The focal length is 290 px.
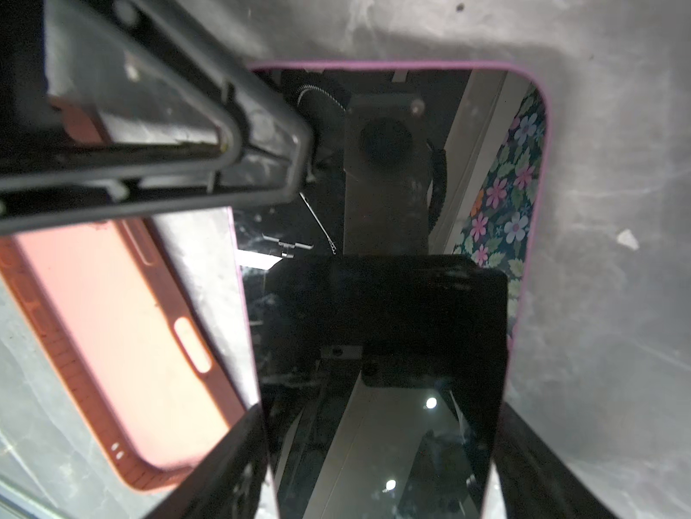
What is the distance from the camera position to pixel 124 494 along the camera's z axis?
16.8 cm

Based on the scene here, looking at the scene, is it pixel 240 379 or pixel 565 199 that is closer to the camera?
pixel 565 199

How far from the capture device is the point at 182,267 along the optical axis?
120 mm

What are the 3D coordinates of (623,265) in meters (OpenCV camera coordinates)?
(0.078, 0.002, 0.073)

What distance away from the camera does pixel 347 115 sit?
7.5 cm

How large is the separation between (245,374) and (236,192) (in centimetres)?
8.1

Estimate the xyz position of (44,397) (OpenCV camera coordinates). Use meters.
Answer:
(-0.151, 0.065, 0.168)

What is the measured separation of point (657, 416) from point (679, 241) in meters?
0.051

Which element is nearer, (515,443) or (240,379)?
(515,443)

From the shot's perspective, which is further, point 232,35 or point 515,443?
point 232,35

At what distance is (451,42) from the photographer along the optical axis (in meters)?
0.074

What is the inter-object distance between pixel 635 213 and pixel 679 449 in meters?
0.072

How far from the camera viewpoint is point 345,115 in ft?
0.250

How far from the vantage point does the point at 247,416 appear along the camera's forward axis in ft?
0.298

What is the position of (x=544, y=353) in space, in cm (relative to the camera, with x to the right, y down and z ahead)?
(6.3, 2.8, 8.6)

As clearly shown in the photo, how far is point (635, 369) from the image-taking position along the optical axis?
7.8cm

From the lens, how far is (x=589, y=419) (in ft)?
0.282

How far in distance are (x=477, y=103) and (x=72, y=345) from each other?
19.3 cm

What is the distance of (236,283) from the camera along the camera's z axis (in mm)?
114

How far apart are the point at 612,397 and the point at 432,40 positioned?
11.3cm
